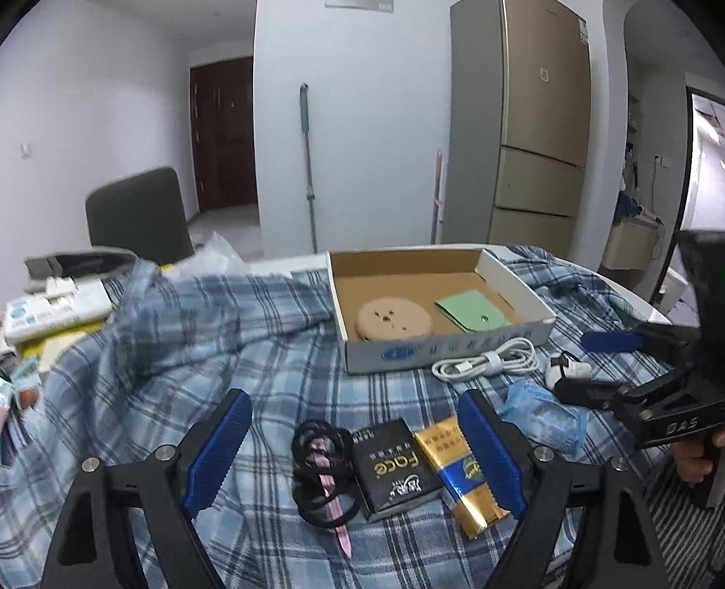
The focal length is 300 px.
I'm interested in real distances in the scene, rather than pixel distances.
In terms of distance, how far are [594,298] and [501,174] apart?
0.812 m

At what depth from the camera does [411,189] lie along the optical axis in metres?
1.433

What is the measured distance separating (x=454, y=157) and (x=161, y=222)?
4.289 ft

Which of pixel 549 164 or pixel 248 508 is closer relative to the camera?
pixel 248 508

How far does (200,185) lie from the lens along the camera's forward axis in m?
3.409

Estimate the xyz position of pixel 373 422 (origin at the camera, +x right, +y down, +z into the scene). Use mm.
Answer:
(9, 100, 217)

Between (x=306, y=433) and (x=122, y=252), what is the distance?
1.408ft

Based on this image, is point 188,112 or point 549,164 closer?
point 549,164

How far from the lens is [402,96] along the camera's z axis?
1.182 meters

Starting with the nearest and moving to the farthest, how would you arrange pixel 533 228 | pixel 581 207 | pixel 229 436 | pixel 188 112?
pixel 229 436, pixel 533 228, pixel 581 207, pixel 188 112

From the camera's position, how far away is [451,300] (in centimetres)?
36.3

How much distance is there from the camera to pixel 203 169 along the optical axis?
3.300 m

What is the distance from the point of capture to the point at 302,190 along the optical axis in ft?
4.365

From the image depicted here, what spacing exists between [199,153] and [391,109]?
3.184 metres

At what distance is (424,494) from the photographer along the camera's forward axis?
146 mm

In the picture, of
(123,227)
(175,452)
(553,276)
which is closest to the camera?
(175,452)

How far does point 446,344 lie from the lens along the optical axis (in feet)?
0.848

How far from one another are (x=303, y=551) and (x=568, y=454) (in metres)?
0.216

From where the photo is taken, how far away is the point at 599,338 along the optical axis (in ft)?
0.627

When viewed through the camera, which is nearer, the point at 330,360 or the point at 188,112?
the point at 330,360

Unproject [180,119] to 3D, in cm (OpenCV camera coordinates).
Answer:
(-217.9, -218.3, 262.3)

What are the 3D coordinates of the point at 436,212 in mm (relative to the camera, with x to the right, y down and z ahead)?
(310, -344, 1184)

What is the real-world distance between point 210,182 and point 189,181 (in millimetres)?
323
